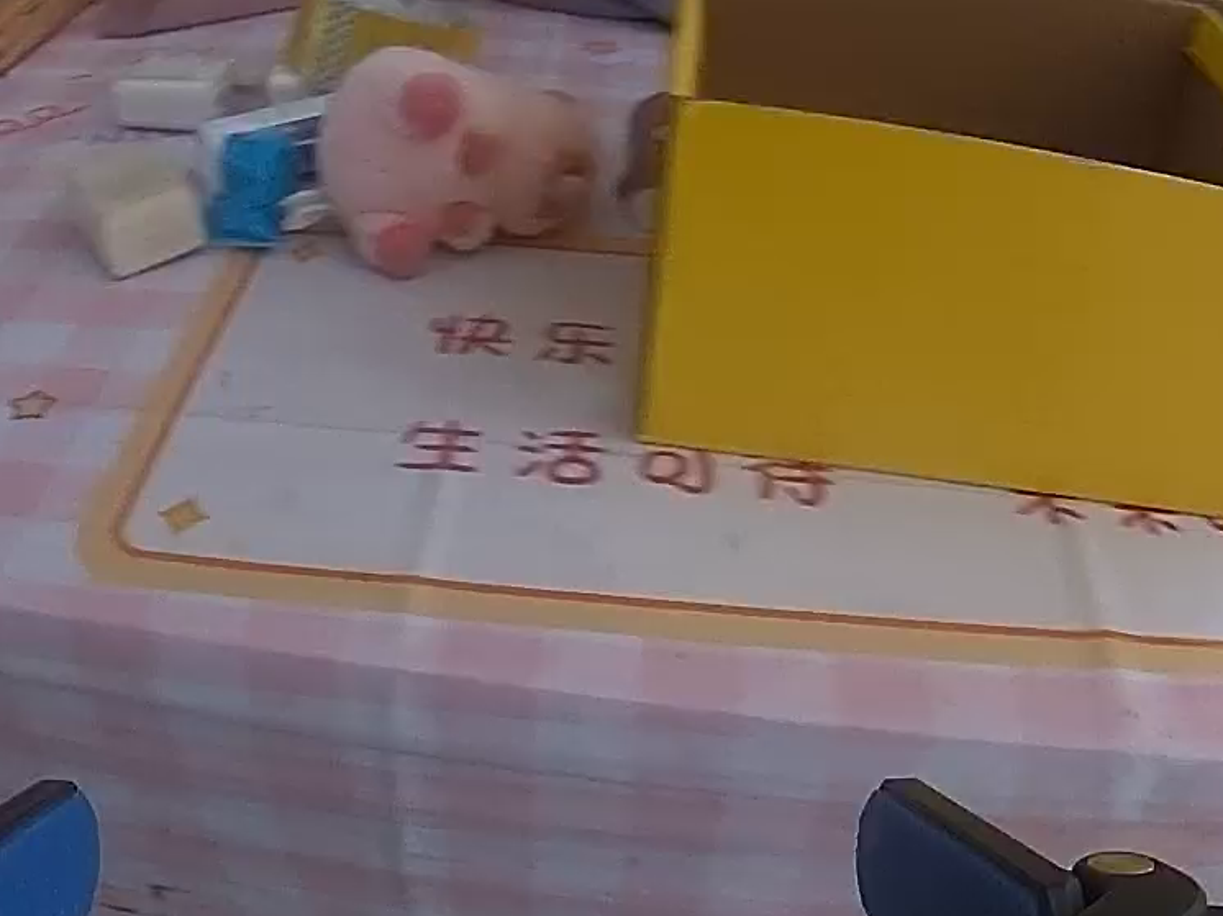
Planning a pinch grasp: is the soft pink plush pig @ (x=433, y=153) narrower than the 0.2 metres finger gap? Yes.
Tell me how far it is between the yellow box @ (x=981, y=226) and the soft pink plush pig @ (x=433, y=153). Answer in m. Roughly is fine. 0.20 metres.
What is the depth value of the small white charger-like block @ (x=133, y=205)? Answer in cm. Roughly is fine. 45 centimetres.
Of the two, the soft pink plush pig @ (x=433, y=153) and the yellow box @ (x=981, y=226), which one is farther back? The soft pink plush pig.
